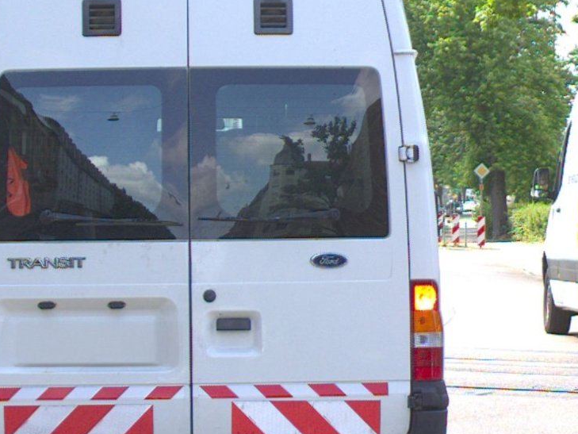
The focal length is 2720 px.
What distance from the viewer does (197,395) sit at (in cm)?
1000

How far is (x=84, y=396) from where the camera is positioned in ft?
32.9

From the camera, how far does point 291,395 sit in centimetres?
1001

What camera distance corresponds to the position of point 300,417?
10.0 m

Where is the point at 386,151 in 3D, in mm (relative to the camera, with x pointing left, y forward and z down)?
(-388, 10841, -261)

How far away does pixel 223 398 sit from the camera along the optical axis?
1003 cm

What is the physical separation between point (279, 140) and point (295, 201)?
34 centimetres

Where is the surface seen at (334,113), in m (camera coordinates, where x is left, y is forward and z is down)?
(-0.21, 12.61, -0.47)

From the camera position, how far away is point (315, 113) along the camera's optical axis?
12.6 metres

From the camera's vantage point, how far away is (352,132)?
41.5ft

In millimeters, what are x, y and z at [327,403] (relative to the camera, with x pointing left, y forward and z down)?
(-144, 10017, 681)

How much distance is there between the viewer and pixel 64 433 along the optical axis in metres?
10.0

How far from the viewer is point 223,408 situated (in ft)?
32.9

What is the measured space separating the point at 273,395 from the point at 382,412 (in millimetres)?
411
